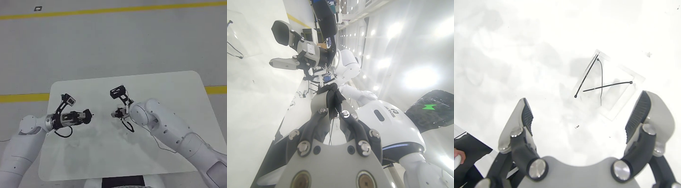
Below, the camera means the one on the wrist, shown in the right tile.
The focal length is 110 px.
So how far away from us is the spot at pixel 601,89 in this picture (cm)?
around 22.3 centimeters
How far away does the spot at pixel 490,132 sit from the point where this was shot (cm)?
around 33.7 centimeters
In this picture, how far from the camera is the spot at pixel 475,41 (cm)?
around 28.6 centimeters
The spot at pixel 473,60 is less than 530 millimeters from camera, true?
yes
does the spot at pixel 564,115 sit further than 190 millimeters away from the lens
yes
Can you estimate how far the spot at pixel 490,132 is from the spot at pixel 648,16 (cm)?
around 45.2 centimeters
